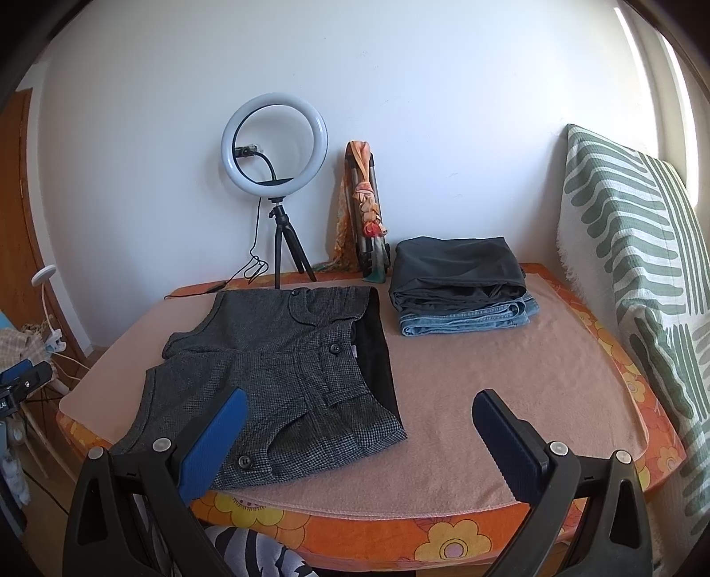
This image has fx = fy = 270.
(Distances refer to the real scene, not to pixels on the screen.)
measured distance the point at x=182, y=274 to the point at x=313, y=168: 59.3 cm.
measured distance the point at x=459, y=362 to the point at x=283, y=494: 29.2 cm.
measured distance the point at x=493, y=315 to the point at x=232, y=291: 53.6 cm.
the point at x=182, y=274 observed depth: 78.7 cm.
greater camera distance (the point at x=493, y=315, the point at x=283, y=494): The point at x=493, y=315.
which farther the point at x=232, y=291 vs the point at x=459, y=362: The point at x=232, y=291.
